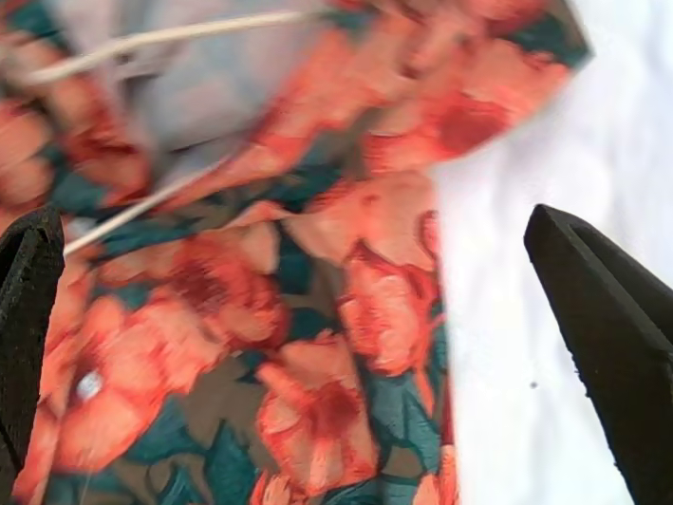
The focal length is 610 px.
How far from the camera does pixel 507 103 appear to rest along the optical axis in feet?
1.03

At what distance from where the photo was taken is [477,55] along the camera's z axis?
303mm

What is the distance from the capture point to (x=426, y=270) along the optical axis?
355 millimetres

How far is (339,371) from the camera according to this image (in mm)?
366

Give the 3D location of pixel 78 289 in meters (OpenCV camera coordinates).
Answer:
(-0.155, 0.023, 0.348)

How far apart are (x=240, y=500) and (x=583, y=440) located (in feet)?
0.68

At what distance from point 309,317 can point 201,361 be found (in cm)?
7.1

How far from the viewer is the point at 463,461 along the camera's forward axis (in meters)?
0.38

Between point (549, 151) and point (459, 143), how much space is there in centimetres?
7.6

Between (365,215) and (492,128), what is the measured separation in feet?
0.27

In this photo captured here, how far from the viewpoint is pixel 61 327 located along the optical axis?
348 mm

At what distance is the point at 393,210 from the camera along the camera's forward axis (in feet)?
1.17

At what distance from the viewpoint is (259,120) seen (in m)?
0.30

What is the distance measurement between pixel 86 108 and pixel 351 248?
17.0cm

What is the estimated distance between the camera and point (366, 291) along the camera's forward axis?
0.35m

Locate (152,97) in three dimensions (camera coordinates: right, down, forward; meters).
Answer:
(-0.100, -0.084, 0.319)

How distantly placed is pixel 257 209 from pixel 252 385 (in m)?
0.12

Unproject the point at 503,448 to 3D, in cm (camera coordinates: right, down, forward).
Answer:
(9.7, 11.6, 37.9)
